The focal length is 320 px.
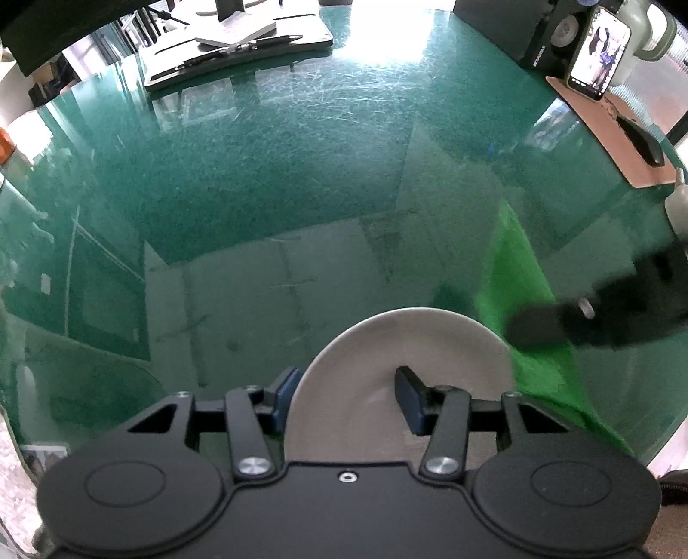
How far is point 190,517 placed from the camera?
43 millimetres

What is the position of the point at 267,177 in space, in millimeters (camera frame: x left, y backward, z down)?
(60, -216, -87)

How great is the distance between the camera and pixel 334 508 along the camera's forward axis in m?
0.049

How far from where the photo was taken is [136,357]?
169 mm

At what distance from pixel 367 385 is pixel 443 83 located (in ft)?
1.029

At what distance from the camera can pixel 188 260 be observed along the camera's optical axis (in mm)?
192

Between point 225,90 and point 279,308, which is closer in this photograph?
point 279,308

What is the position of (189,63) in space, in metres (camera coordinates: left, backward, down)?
(0.177, -0.249, -0.259)

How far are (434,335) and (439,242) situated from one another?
0.296 ft

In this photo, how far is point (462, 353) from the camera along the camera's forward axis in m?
0.138

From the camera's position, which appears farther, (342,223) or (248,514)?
(342,223)

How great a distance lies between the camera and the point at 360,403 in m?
0.131

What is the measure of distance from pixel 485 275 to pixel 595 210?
0.551ft

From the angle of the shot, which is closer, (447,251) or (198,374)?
(198,374)

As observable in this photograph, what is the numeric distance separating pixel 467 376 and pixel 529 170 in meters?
0.211

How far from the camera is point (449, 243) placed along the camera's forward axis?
20.6cm

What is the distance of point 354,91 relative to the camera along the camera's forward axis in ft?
0.841
